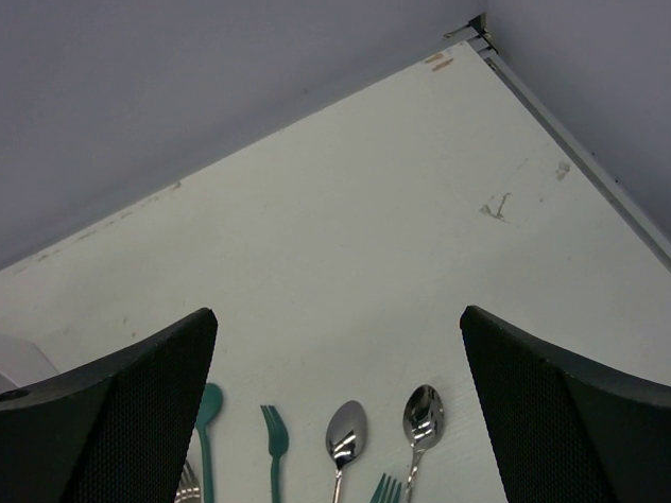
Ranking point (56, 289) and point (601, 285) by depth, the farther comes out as point (56, 289).
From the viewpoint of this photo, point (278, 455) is 37.8 cm away.
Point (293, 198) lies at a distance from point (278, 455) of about 29.0 cm.
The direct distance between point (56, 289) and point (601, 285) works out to 65.7 cm.
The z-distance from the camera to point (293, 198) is 52.1 cm.
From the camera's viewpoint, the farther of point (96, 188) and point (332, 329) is point (96, 188).
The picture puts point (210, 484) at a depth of 38.7 cm.
